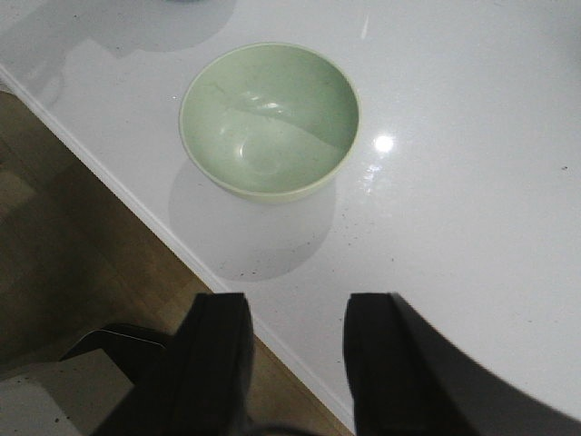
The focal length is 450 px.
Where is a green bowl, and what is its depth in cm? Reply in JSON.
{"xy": [269, 115], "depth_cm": 38.0}
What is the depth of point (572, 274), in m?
0.347
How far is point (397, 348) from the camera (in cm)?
9.0
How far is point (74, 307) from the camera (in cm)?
112.1
